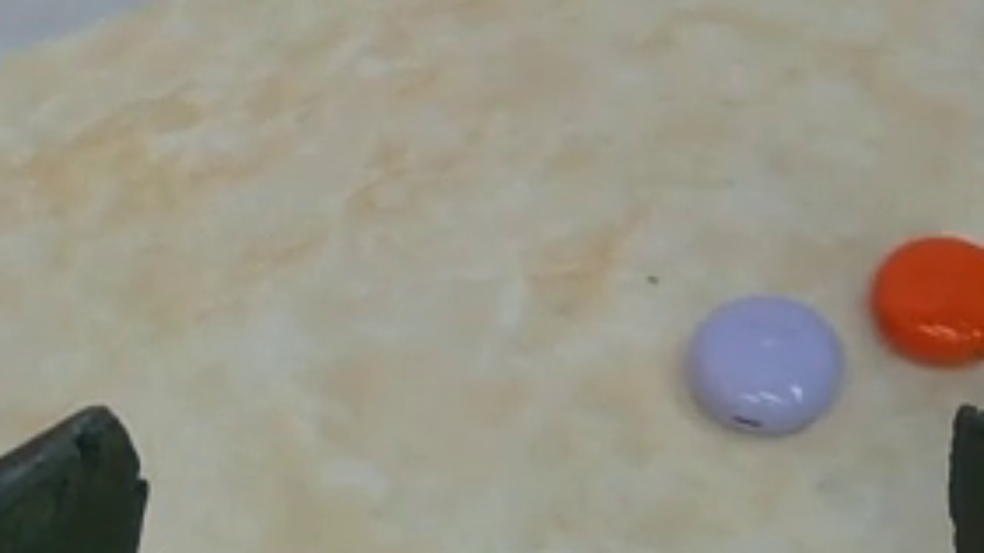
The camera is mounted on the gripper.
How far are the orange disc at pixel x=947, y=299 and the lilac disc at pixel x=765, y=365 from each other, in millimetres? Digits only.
67

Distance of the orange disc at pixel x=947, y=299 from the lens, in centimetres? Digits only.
45.2

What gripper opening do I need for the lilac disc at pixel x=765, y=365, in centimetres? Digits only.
4.9

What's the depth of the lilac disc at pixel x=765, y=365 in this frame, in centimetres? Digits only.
43.9

